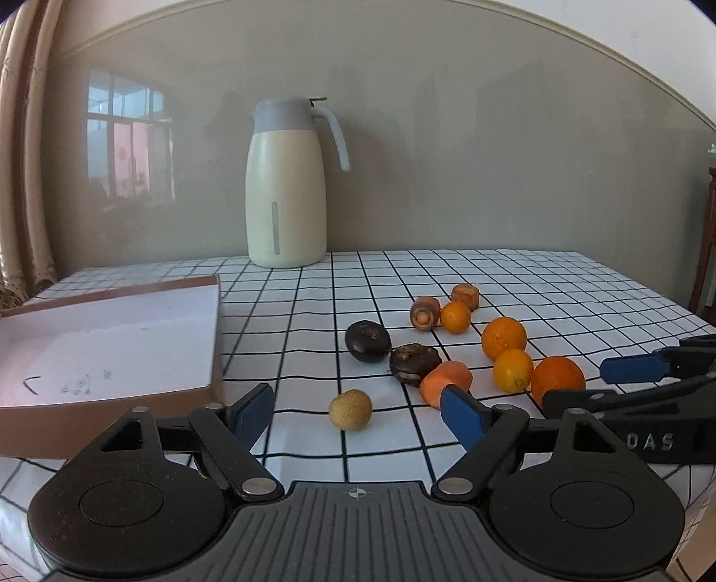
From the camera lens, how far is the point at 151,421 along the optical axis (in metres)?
0.078

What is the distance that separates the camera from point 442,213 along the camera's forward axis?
2.007 ft

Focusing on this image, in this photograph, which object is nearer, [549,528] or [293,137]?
[549,528]

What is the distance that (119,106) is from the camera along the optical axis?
45.7 cm

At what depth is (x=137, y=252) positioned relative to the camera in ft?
1.897

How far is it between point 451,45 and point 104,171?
0.745 meters

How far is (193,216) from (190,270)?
0.133 m

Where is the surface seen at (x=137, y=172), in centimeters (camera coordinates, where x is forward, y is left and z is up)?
(52.0, 44.0, 27.2)

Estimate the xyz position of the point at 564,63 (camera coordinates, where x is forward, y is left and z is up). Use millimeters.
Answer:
(490, -467, 554)

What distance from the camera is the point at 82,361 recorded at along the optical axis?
24.2 cm

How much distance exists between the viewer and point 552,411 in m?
0.172

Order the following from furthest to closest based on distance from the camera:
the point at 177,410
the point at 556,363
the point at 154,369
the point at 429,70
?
the point at 429,70 > the point at 154,369 > the point at 556,363 > the point at 177,410

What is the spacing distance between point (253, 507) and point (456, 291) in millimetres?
344

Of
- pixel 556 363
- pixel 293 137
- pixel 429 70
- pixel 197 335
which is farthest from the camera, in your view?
pixel 429 70

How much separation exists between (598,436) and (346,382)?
19.4cm

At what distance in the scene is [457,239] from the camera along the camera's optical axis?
2.077ft

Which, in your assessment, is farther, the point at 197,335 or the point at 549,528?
the point at 197,335

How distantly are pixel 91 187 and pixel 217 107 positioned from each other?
1.086ft

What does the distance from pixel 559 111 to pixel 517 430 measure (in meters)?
0.763

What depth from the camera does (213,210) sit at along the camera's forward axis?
0.570m

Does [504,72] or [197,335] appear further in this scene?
[504,72]

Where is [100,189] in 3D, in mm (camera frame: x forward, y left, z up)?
(517, 542, 252)

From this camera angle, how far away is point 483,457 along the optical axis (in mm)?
71
